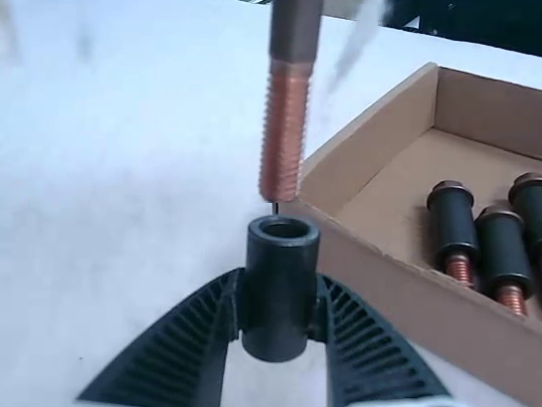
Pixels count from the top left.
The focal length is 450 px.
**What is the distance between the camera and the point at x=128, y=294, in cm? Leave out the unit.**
20.8

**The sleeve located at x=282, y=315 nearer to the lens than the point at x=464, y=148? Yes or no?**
Yes

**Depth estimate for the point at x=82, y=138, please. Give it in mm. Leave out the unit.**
302

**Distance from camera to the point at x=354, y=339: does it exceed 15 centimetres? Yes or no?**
No

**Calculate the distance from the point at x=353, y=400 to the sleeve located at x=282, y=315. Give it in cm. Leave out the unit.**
4.1

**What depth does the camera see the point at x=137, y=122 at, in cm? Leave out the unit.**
31.8

